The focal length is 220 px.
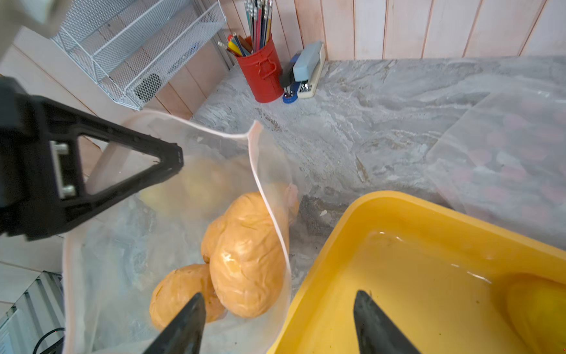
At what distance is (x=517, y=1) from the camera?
348 mm

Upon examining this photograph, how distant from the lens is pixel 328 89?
1.679 feet

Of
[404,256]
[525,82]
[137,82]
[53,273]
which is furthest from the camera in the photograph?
[53,273]

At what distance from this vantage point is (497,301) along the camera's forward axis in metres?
0.227

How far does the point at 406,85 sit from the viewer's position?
0.439 meters

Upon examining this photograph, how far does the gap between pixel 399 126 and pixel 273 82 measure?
296 millimetres

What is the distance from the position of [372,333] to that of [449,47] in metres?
0.541

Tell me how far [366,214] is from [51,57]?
653 mm

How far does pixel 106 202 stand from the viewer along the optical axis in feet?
0.432

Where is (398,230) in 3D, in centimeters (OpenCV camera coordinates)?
(14.9, 6.5, 28.1)

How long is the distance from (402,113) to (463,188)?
0.541 feet

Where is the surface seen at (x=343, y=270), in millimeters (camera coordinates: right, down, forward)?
(78, 113, 282)

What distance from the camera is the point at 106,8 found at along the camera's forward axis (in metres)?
0.461

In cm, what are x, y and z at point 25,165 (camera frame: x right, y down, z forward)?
(-12.4, -0.5, 10.3)

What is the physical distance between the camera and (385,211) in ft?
0.881

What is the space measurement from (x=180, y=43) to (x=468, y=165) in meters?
0.634

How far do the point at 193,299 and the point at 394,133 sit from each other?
39.8 centimetres

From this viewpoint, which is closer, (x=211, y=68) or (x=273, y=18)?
(x=273, y=18)

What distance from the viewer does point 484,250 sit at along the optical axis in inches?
8.84

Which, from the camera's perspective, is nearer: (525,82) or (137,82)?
(525,82)

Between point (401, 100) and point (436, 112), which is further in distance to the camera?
point (401, 100)

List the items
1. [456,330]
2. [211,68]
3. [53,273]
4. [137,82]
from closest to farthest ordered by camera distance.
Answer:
[456,330] < [137,82] < [53,273] < [211,68]

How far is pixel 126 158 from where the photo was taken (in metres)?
0.147
